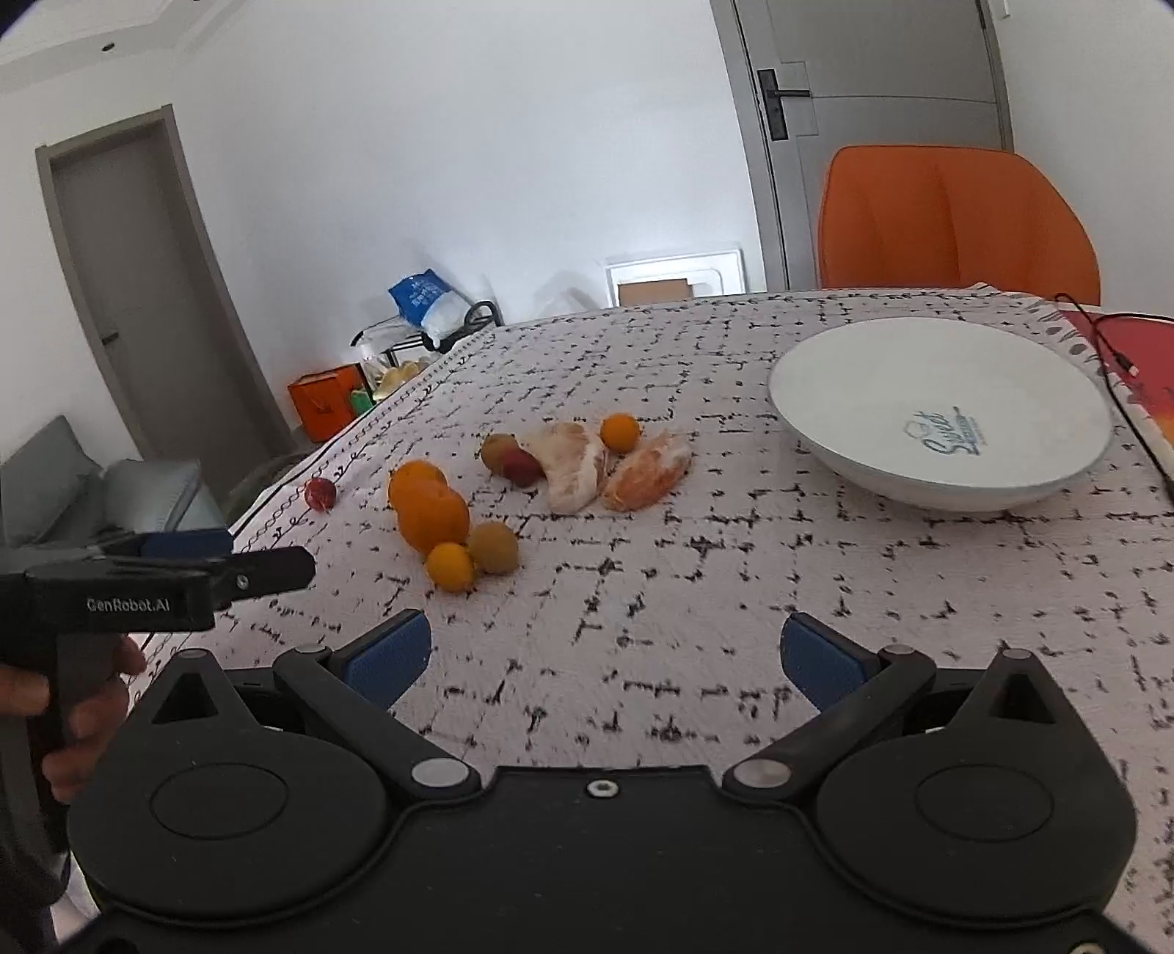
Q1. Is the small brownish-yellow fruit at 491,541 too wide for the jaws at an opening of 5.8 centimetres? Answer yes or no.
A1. No

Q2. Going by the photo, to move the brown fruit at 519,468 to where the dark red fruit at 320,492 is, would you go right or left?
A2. Left

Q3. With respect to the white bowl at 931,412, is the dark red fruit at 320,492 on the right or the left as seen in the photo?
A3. Left

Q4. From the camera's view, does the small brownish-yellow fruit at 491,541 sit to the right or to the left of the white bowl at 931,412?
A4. Left

